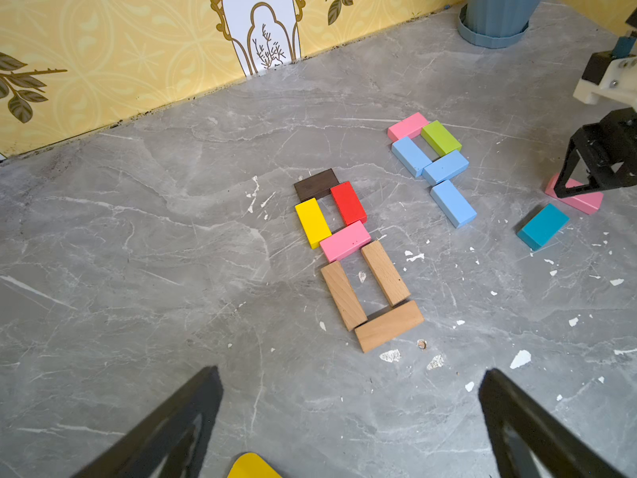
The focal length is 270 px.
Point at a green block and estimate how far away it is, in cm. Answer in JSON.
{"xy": [434, 133], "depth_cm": 40.4}
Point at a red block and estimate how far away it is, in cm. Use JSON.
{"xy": [349, 206], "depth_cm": 35.7}
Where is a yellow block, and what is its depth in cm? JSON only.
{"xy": [309, 213], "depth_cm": 35.6}
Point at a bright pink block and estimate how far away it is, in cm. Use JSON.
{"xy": [408, 126], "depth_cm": 41.7}
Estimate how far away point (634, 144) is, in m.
0.24
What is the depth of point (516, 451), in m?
0.08
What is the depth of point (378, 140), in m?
0.43
